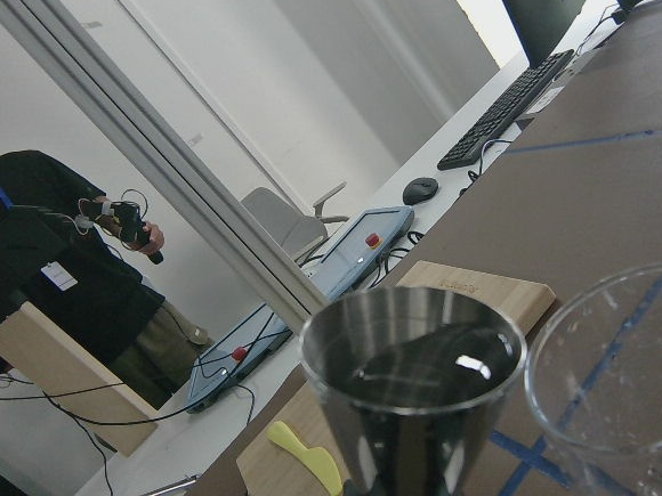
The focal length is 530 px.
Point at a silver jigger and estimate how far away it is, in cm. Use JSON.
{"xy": [412, 367], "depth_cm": 19.4}
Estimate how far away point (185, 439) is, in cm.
105.2
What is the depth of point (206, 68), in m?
2.481
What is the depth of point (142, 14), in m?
2.363
